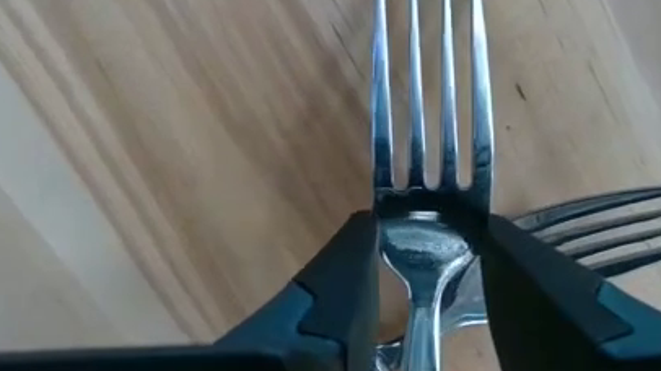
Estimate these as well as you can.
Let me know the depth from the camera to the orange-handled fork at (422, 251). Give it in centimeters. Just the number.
10.9
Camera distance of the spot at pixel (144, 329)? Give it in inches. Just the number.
5.1
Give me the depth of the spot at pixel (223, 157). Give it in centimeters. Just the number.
11.9
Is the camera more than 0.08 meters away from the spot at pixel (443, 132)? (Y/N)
Y.
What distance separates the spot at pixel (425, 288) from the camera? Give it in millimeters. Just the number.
110
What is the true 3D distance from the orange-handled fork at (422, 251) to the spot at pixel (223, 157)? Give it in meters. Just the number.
0.048
